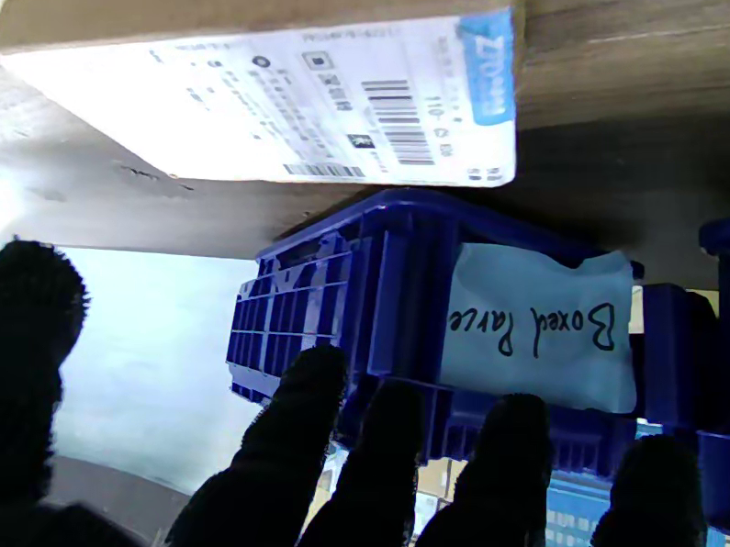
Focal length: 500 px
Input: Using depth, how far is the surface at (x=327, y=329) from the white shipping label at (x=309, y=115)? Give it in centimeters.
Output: 17.0 cm
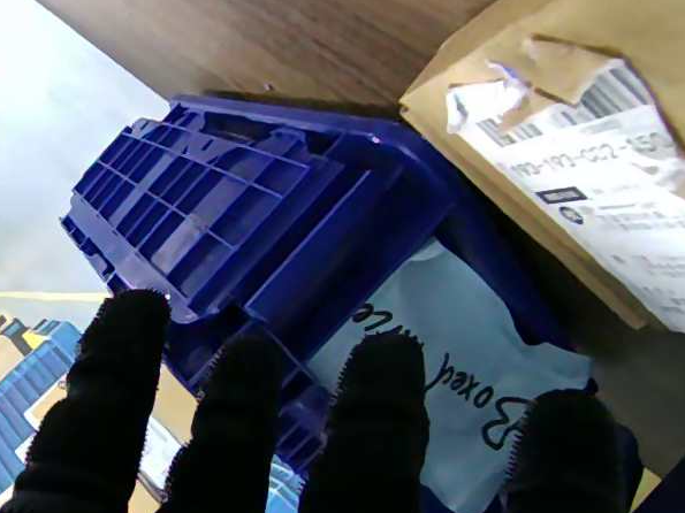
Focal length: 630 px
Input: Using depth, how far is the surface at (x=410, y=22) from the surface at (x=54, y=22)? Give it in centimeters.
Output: 60.9 cm
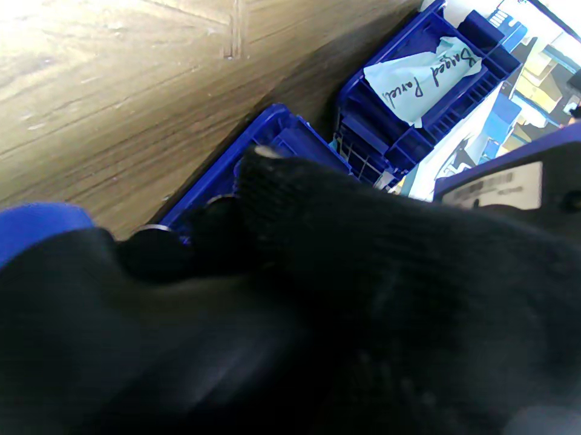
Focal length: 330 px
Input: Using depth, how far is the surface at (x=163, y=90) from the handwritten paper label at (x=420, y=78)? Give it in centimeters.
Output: 33.4 cm
